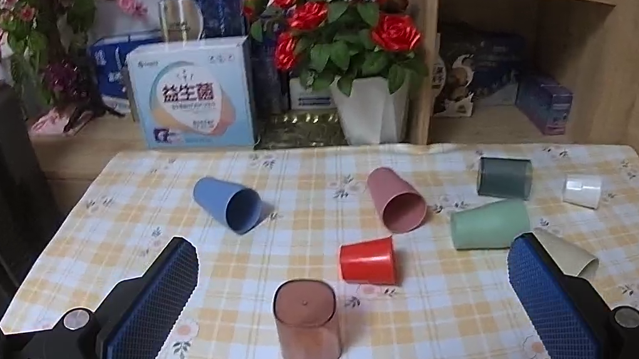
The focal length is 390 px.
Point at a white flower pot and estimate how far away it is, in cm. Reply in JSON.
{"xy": [372, 116], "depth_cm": 73.1}
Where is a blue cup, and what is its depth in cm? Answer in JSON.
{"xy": [215, 198], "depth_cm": 53.0}
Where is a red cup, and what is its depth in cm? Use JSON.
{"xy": [368, 260], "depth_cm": 43.7}
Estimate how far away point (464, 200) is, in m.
0.61
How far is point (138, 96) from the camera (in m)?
0.76
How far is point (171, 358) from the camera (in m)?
0.34
